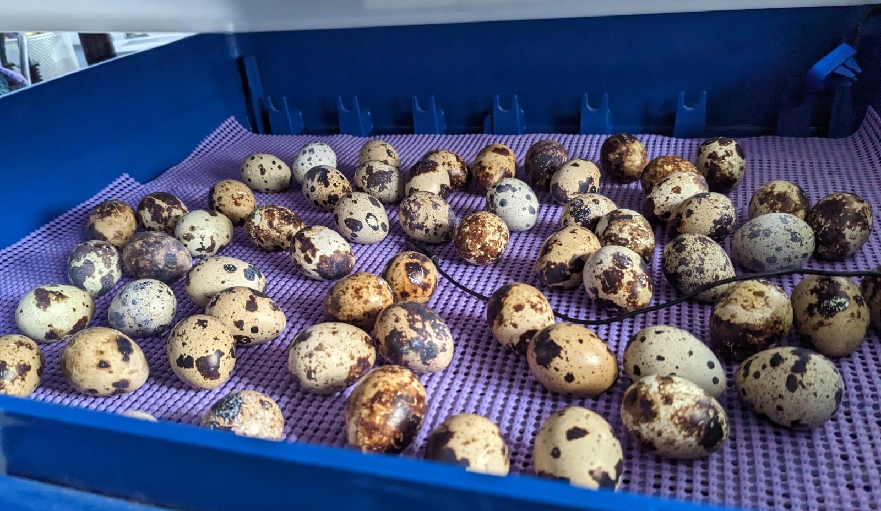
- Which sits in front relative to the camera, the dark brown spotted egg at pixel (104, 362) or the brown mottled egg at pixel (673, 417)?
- The brown mottled egg
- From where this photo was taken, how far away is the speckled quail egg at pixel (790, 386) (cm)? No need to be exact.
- 25 cm
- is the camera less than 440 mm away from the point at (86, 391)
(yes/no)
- Yes
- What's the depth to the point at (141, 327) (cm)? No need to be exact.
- 31 cm
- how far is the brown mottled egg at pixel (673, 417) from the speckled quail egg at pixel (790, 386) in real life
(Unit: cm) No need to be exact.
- 4 cm
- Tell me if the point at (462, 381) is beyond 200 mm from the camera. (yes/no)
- Yes
